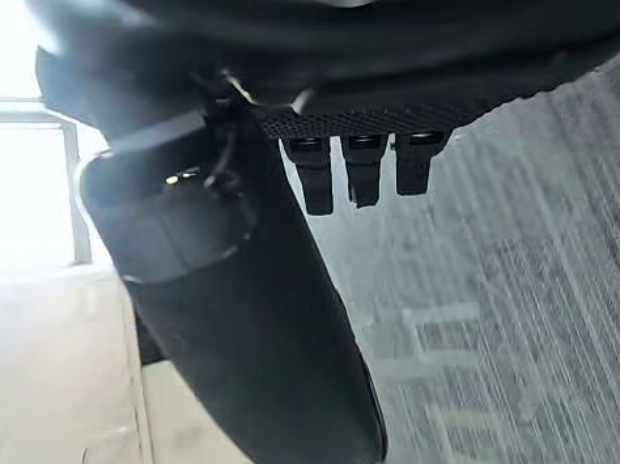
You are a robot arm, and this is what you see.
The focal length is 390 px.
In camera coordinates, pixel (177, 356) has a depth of 0.075 m.
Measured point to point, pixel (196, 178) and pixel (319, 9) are 0.029 m apart.
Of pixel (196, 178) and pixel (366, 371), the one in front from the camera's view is pixel (196, 178).
